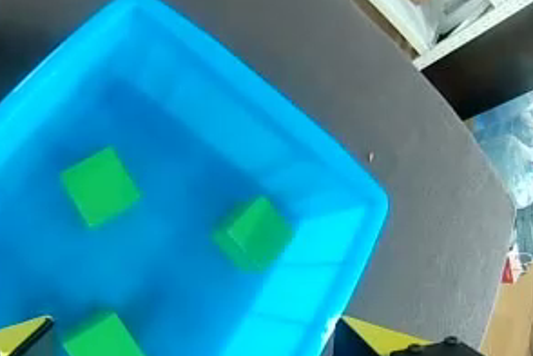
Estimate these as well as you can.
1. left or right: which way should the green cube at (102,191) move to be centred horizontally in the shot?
Right.
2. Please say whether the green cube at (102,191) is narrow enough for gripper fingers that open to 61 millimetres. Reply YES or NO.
YES.
